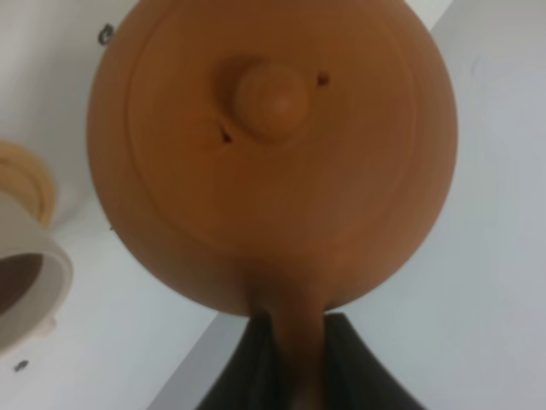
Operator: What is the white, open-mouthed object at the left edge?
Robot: A white cup or similar container
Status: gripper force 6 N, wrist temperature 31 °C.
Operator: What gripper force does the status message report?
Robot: 6 N
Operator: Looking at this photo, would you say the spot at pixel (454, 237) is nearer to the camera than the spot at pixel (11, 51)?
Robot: no
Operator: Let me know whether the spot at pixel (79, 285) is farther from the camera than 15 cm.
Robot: yes
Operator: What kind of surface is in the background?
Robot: It is a plain, pale whitish-grey surface with a few small dark marks.
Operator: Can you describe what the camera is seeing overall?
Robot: A rounded orange-brown vessel with a knob on its lid fills much of the view, with dark gripper fingers at the bottom edge. To the left are a white cup-like object, partly cut off, and a pale tan round item. The background is pale, with a few small dark marks on it.
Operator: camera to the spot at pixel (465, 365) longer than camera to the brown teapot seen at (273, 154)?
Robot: yes
